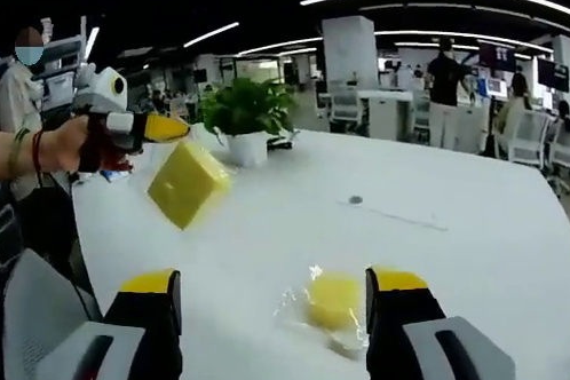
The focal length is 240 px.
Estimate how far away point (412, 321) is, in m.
0.056
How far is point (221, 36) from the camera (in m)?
5.477
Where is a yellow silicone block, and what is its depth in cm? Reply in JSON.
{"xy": [191, 179], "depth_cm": 25.3}
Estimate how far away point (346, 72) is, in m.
5.213
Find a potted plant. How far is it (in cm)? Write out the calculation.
Pixel: (250, 110)
Edges: (226, 135), (285, 86)
Size in pixels = sqrt((285 - 226)**2 + (135 - 86)**2) = 77 px
True size ~ 27.8 cm
Depth = focal length * true size / size in pixels = 240 * 27.8 / 77 = 86.6 cm
